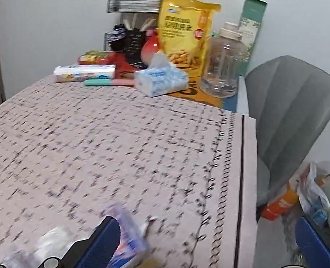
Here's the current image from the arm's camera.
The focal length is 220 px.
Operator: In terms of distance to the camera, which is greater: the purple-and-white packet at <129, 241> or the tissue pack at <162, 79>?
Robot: the tissue pack
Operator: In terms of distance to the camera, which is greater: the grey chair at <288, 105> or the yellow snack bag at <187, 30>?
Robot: the grey chair
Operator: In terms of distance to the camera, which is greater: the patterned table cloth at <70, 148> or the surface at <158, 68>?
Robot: the surface at <158, 68>
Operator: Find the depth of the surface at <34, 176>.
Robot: 0.322 metres
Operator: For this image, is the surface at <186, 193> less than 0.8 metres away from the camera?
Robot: yes
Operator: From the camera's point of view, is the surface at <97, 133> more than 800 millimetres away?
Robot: no
